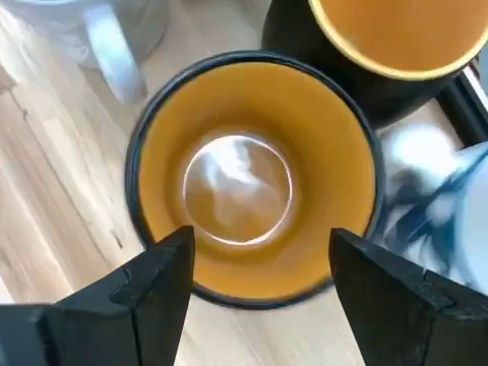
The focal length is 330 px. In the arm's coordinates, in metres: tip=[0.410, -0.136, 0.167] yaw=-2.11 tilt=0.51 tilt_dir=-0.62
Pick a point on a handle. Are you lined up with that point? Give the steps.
Handle: at (117, 62)
Going straight down, the gripper lands at: (237, 236)
Gap right in the image ≈ -0.060 m
Gap up in the image ≈ 0.076 m
Image right, in the arm's axes = (cos(yaw), sin(yaw)) = (cos(-2.11), sin(-2.11)) = (-0.513, -0.858)
Image up, in the arm's axes = (-sin(yaw), cos(yaw)) = (0.858, -0.513)
Move = gap right · image right + gap up · image up = -0.060 · (-0.513, -0.858) + 0.076 · (0.858, -0.513) = (0.096, 0.012) m
New position = tip + move = (0.410, -0.136) + (0.096, 0.012) = (0.506, -0.124) m
Distance to move = √(0.096² + 0.012²) = 0.097 m
Lined up (within 0.02 m)? 0.097 ≥ 0.02, so no
